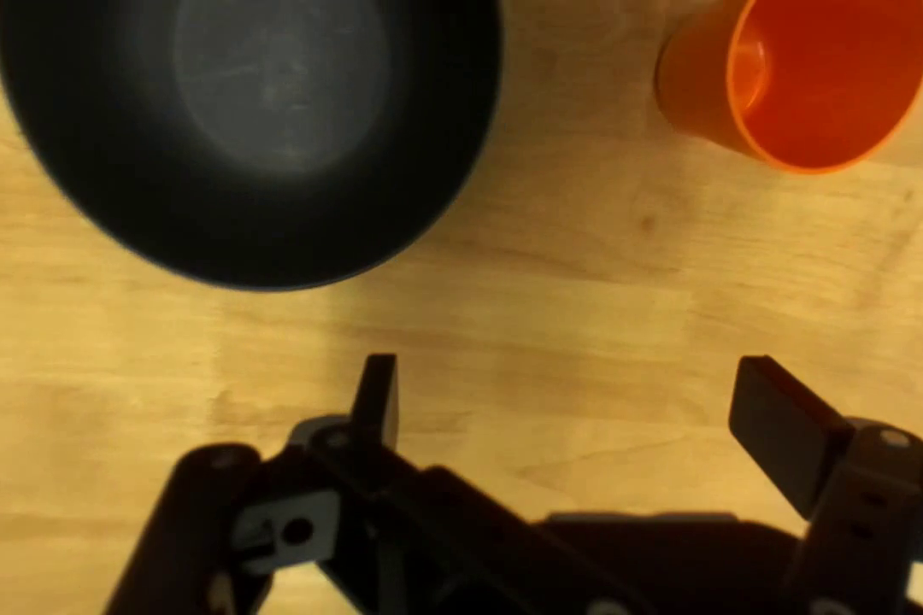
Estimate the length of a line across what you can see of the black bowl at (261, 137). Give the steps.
Actual span: about 15.8 cm
Edges: (30, 145), (483, 145)
Span in pixels = 483 - 30 = 453 px
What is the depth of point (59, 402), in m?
0.312
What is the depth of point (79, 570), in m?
0.338
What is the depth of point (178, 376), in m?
0.314
